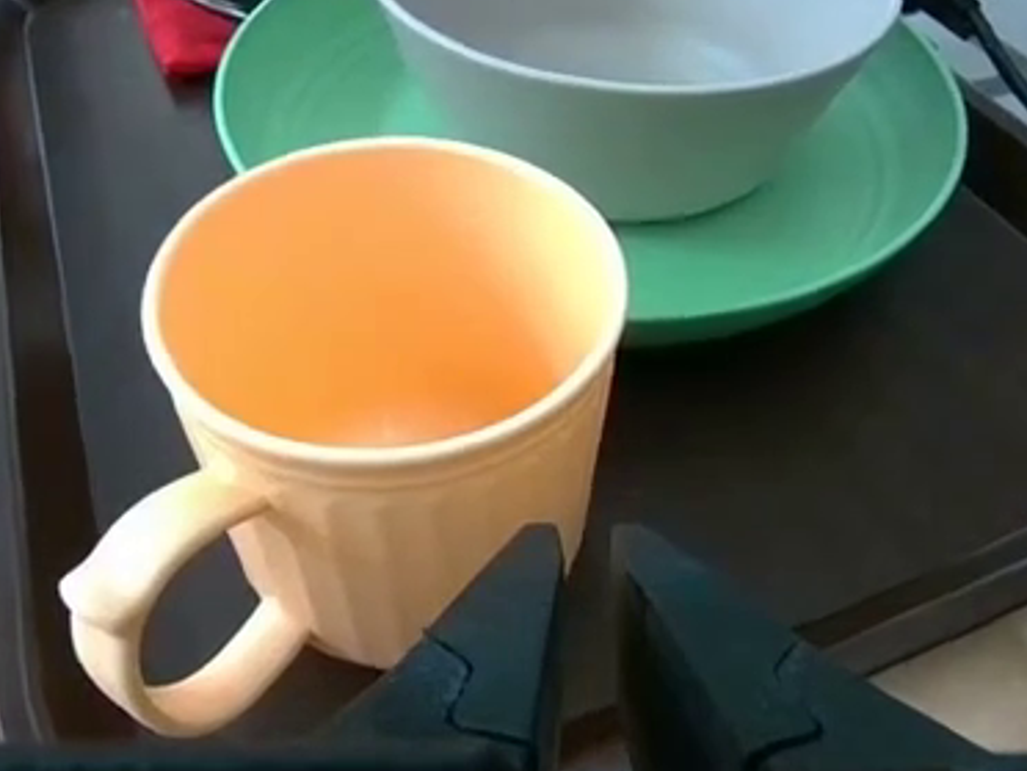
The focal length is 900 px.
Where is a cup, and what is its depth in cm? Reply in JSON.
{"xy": [382, 302], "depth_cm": 21.0}
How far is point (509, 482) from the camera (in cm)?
15.3
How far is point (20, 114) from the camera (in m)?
0.355
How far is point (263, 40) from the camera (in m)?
0.340
